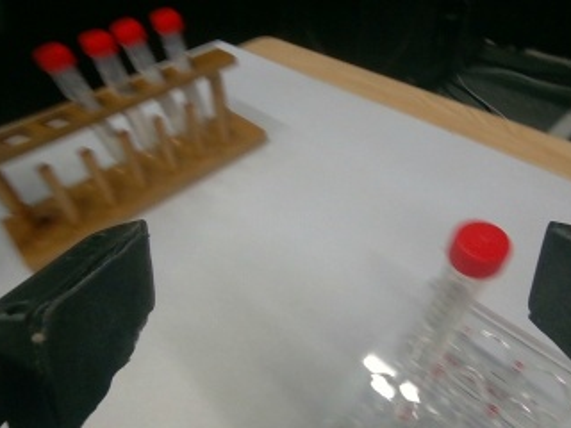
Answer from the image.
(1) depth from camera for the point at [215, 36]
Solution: Around 135.1 cm.
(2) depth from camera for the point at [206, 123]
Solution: Around 40.2 cm.
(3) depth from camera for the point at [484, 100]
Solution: Around 162.4 cm.
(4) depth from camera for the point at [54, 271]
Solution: Around 6.7 cm.
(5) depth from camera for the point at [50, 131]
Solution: Around 29.5 cm.
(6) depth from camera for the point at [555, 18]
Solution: Around 172.9 cm.
